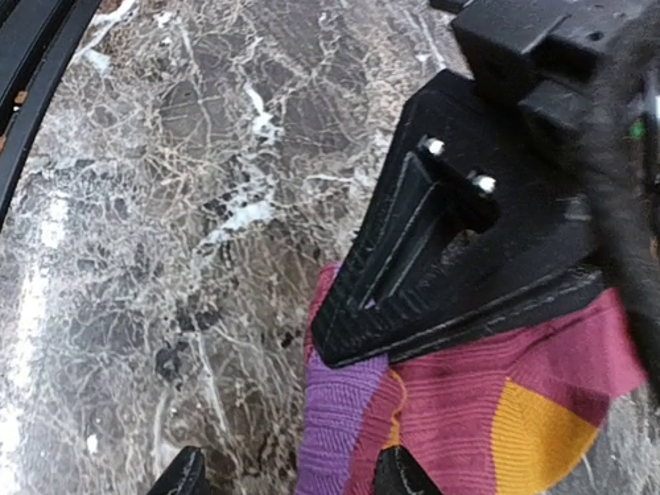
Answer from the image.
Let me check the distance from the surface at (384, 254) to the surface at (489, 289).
3.5 cm
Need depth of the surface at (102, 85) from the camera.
15.4 cm
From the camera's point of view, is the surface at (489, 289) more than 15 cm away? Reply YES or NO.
NO
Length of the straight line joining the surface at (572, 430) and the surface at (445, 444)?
6.4 cm
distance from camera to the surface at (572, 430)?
15.9 cm
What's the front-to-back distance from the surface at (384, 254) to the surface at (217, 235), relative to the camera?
2.2 cm
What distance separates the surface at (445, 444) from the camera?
14.1 cm
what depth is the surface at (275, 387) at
13.3 cm
